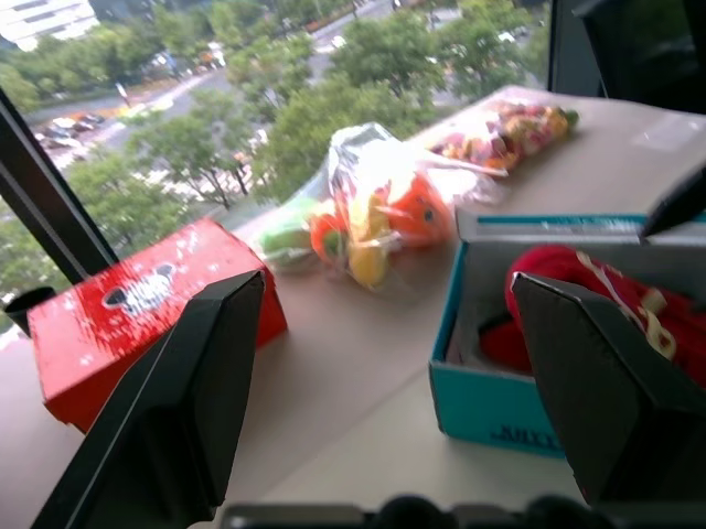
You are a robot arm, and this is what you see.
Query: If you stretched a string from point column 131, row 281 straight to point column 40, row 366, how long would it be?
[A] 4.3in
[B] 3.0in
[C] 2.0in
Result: [A] 4.3in
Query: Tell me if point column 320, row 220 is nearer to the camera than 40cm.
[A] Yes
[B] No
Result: [B] No
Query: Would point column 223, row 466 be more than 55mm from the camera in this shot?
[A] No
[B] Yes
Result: [B] Yes
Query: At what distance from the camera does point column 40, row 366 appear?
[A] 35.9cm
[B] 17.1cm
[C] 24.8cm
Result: [A] 35.9cm
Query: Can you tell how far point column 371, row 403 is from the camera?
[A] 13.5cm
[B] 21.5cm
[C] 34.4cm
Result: [C] 34.4cm
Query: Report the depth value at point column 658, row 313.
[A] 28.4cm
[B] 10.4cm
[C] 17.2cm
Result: [A] 28.4cm
